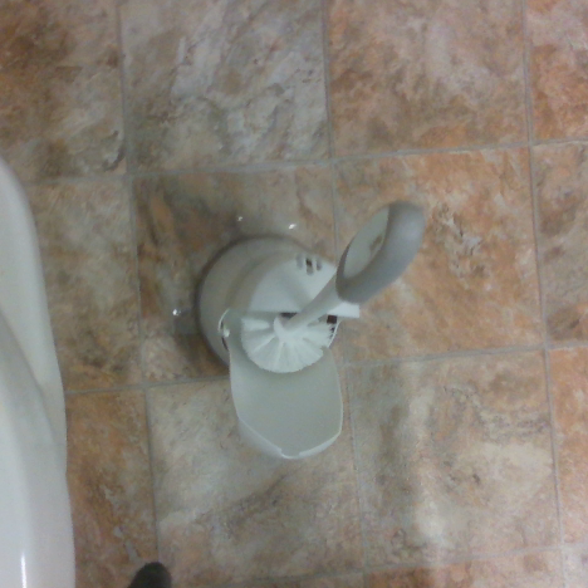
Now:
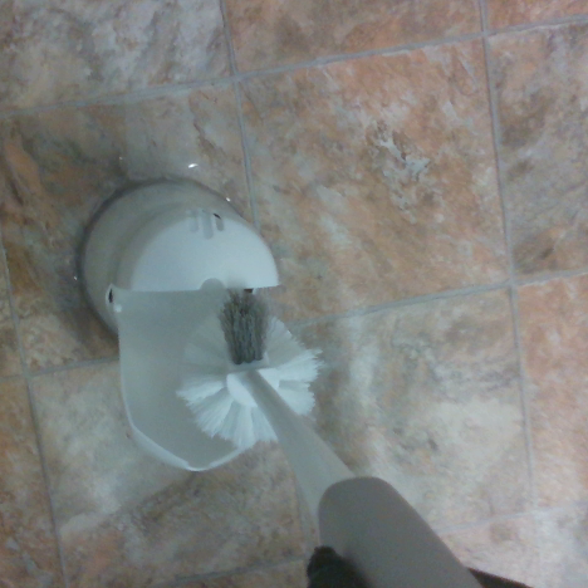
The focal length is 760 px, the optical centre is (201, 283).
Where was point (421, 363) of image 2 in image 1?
[469, 407]
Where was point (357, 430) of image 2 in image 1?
[414, 459]
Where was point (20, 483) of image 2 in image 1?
[129, 478]
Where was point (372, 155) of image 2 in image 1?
[436, 230]
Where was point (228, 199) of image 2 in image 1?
[320, 255]
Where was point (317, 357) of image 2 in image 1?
[382, 393]
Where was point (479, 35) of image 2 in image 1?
[526, 144]
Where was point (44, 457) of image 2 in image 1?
[151, 458]
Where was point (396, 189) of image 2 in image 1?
[454, 259]
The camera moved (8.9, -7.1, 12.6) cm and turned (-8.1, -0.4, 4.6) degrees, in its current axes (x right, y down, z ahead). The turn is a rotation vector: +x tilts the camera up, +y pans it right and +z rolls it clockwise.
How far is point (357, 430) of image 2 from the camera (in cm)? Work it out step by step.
Same point in image 1: (414, 459)
Lens distortion: small
Without the rotation = (414, 459) rotated by (8.1, 0.4, -4.6) degrees = (424, 332)
Disparity in y = 332 - 430 = -98 px
Pixels from centre = 332 - 283 = 49 px
Depth = (focal length · move down - pixels from centre · move ahead) / disparity = (760 · (-7.1) - 49 · 12.6) / (-98) = (-5396 - 617.4) / (-98) = -6013.4 / (-98) = 61.4 cm
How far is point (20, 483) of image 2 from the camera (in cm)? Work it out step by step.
Same point in image 1: (129, 478)
Lens distortion: small
Without the rotation = (129, 478) rotated by (8.1, 0.4, -4.6) degrees = (147, 372)
Disparity in x = 147 - 20 = 127 px
Pixels from centre = 147 - 201 = -54 px
Depth = (focal length · move right - pixels from centre · move ahead) / disparity = (760 · 8.9 - (-54) · 12.6) / 127 = (6764 - (-680.4)) / 127 = 7444.4 / 127 = 58.6 cm
